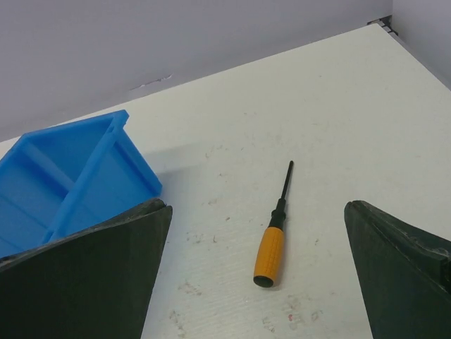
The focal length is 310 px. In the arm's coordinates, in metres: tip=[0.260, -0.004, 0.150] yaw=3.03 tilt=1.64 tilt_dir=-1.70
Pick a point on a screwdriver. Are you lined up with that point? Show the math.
Screwdriver: pixel (269, 256)
Spot straight below the gripper: (307, 313)
Error right in the image ≈ -0.027 m
Error up in the image ≈ 0.047 m
Image right, in the arm's axes = (cos(yaw), sin(yaw)) = (cos(3.03), sin(3.03)) = (-0.994, 0.111)
Image up, in the arm's axes = (-sin(yaw), cos(yaw)) = (-0.111, -0.994)
Move = error right × image right + error up × image up = -0.027 × (-0.994, 0.111) + 0.047 × (-0.111, -0.994) = (0.022, -0.050) m
Goal = tip + move = (0.260, -0.004) + (0.022, -0.050) = (0.282, -0.054) m
Length of the move = √(0.022² + (-0.050)²) = 0.055 m
Lined up (within 0.02 m)? 0.055 ≥ 0.02, so no
